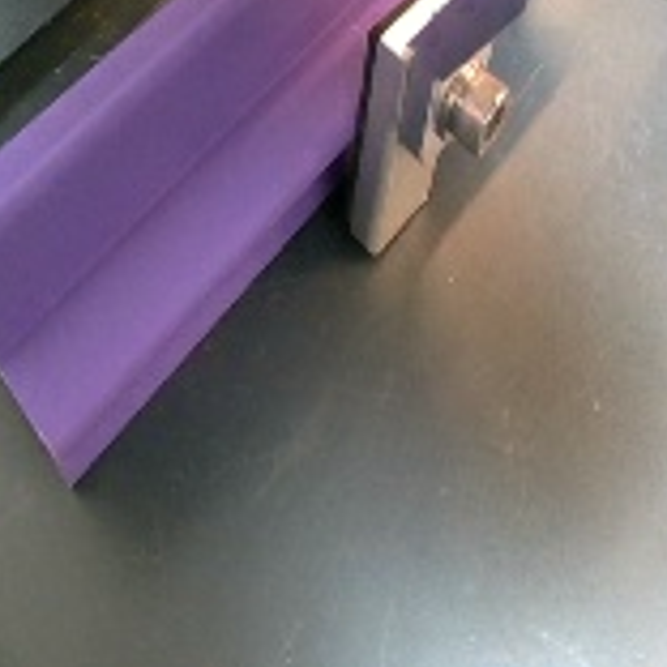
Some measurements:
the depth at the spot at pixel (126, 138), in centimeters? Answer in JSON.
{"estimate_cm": 11.8}
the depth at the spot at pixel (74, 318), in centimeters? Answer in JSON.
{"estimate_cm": 12.0}
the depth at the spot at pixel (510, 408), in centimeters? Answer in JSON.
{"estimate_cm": 13.0}
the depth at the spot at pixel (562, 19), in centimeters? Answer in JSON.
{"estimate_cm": 16.9}
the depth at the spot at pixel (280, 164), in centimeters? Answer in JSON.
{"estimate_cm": 13.8}
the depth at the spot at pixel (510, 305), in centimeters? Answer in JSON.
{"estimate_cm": 13.8}
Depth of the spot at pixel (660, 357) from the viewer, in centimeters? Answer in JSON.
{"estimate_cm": 13.6}
